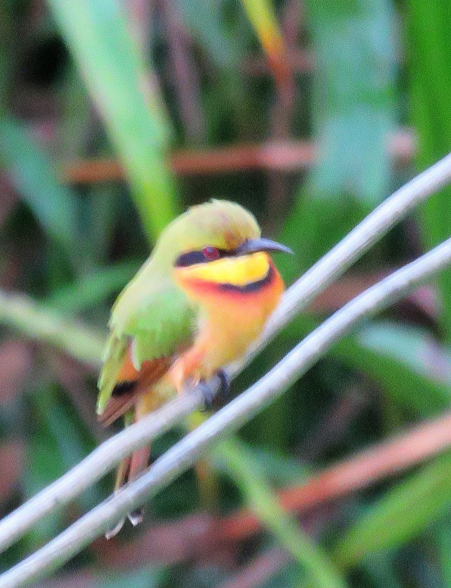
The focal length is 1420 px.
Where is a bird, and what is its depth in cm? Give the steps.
Pixel: (186, 315)
Edge pixels: (109, 534), (247, 211)
Apparent span = sqrt((247 - 109)^2 + (534 - 211)^2) = 351 px
Actual span: about 10.8 cm
Distance = focal length * actual span / apparent span = 1420 * 10.8 / 351 = 43.7 cm
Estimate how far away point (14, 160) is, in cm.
61.8
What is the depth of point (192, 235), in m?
0.43
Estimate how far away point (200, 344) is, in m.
0.43
